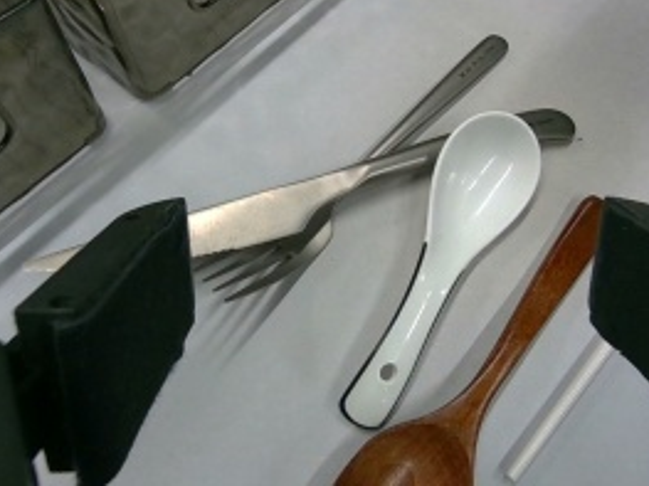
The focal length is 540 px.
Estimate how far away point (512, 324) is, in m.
0.199
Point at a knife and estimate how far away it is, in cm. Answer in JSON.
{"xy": [260, 218], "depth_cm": 20.4}
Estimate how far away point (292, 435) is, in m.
0.185
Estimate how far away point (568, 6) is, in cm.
29.1
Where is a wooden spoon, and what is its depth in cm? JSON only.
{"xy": [418, 455], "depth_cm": 17.3}
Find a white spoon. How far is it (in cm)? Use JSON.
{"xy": [487, 171], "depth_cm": 22.2}
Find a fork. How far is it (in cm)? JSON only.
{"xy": [272, 260], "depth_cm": 20.9}
